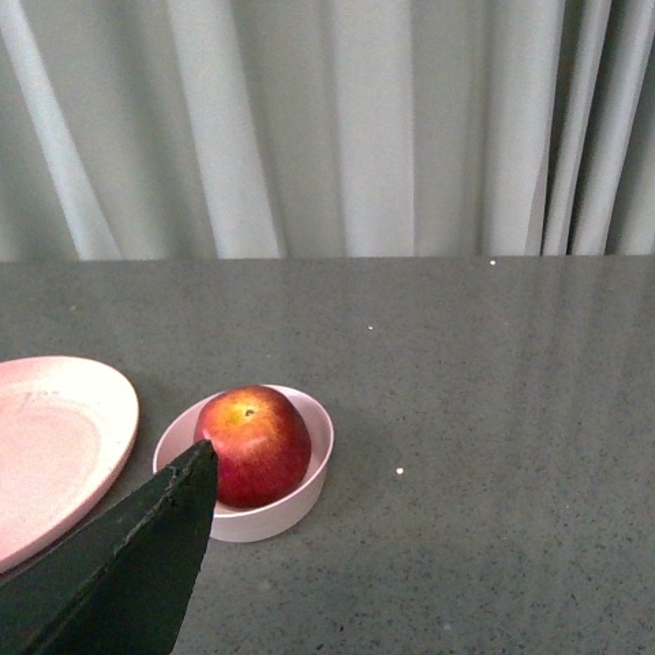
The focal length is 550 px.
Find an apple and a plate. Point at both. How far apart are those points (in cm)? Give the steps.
Apple: pixel (255, 430), depth: about 34.6 cm
Plate: pixel (47, 422), depth: about 45.2 cm
Gap in the image plane: about 20.4 cm
Depth gap = 45.2 - 34.6 = 10.6 cm
Total distance = sqrt(gap in the image plane^2 + depth gap^2) = sqrt(20.4^2 + 10.6^2) = 23.0 cm
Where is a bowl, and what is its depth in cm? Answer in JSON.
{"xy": [258, 524], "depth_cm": 34.6}
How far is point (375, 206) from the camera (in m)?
0.693
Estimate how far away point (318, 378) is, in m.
0.505
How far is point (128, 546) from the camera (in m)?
0.072
